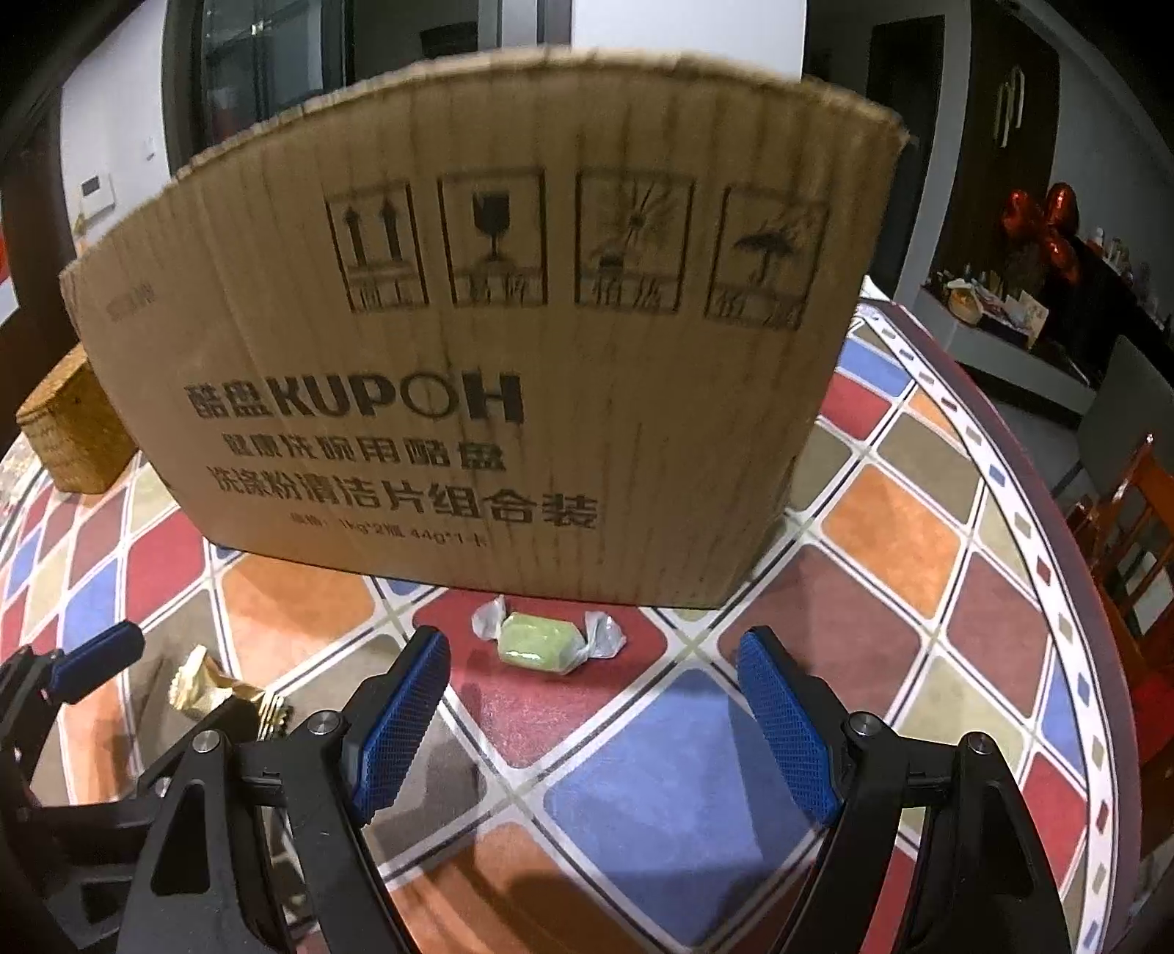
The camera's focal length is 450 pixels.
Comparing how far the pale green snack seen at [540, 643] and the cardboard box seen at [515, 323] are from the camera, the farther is the pale green snack.
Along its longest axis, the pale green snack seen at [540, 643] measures 0.026m.
